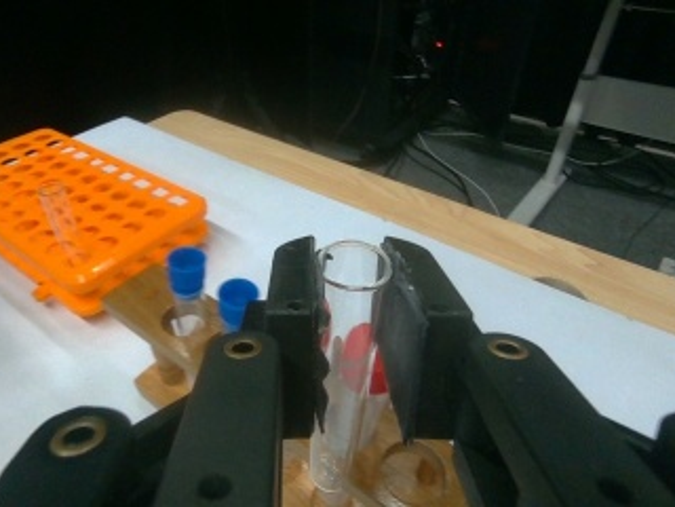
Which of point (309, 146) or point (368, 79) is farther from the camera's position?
point (309, 146)

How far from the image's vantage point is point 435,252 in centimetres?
39.1

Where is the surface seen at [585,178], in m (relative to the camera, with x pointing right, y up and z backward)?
(0.891, 0.271, -1.719)

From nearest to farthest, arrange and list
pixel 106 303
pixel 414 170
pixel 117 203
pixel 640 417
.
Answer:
pixel 106 303 < pixel 640 417 < pixel 117 203 < pixel 414 170

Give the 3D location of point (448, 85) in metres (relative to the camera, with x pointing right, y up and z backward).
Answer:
(0.476, 0.728, -2.024)

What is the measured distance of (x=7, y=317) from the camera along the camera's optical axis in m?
0.317

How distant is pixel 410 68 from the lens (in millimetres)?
1762

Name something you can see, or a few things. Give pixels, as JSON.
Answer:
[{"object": "clear tube", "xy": [342, 349]}]

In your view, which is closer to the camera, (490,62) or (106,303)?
(106,303)

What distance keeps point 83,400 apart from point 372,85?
1441mm

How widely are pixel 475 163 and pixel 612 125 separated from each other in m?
0.460

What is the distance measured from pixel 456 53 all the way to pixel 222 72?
99.5cm

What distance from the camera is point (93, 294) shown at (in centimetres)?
30.7

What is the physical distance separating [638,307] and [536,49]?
73.04 inches

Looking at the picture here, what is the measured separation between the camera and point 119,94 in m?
1.324

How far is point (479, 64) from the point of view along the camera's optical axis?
177.2cm

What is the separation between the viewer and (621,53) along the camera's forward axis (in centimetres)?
162.3

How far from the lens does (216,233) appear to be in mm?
400
